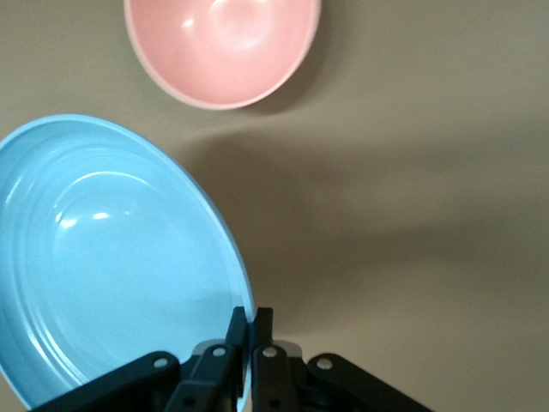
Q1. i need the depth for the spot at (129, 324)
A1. 18.9 cm.

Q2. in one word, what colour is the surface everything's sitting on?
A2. beige

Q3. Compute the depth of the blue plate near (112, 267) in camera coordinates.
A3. 18.3 cm.

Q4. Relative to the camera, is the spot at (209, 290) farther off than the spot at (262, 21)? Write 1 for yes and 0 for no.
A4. 0

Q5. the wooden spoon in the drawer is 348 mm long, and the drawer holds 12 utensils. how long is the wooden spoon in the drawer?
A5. the wooden spoon is 348 mm long.

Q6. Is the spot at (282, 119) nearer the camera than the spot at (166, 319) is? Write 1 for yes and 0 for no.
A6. 0

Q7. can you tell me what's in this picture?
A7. a black gripper is at the rim of a shiny light blue dish, with a pink bowl nearby on a plain beige surface.

